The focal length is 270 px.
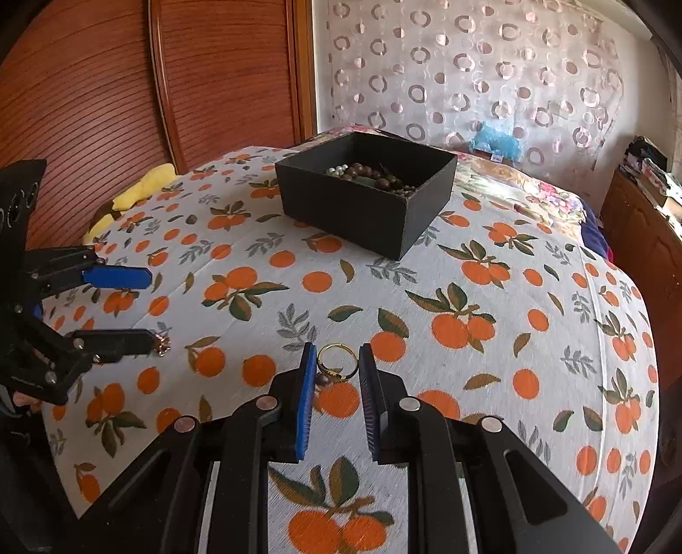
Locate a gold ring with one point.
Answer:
[336, 362]

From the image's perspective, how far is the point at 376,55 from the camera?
1.528 m

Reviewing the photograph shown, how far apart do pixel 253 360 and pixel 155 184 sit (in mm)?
646

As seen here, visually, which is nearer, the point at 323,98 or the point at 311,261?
the point at 311,261

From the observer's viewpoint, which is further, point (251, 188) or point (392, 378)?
point (251, 188)

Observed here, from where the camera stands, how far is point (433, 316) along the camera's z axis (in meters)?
0.169

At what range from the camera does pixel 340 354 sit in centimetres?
14.7

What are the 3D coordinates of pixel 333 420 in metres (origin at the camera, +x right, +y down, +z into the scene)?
(-0.004, 0.074, 0.125)

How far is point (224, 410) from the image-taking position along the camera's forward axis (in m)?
0.127

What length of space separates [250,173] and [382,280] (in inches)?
10.69

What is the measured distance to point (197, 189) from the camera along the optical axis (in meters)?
0.333

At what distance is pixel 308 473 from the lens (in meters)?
0.104

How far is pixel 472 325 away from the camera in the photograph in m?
0.163

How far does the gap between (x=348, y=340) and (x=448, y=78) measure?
81.59 inches

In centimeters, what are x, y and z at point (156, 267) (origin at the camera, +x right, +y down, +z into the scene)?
(-17.8, -1.1, 21.6)

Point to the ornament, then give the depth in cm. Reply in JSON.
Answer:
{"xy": [163, 339], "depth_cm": 15.3}

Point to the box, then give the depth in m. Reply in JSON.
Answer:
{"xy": [365, 209], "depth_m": 0.192}

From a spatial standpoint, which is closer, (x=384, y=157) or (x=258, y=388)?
(x=258, y=388)

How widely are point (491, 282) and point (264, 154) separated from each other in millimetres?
394

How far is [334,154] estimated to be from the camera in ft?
0.906
